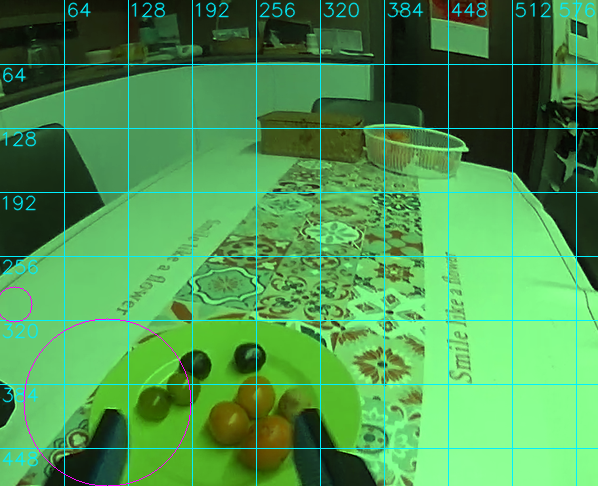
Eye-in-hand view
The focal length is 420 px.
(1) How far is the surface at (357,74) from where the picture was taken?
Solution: approximately 1.839 meters
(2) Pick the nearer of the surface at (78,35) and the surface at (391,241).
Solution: the surface at (391,241)
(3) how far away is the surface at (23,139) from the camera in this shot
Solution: approximately 0.972 meters
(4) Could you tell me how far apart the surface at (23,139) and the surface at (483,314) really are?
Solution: approximately 1.175 meters
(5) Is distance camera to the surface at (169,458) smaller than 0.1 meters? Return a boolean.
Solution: false
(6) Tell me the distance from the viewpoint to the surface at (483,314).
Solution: approximately 0.472 meters
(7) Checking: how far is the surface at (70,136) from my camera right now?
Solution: approximately 1.118 meters
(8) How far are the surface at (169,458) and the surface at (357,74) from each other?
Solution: approximately 1.872 meters
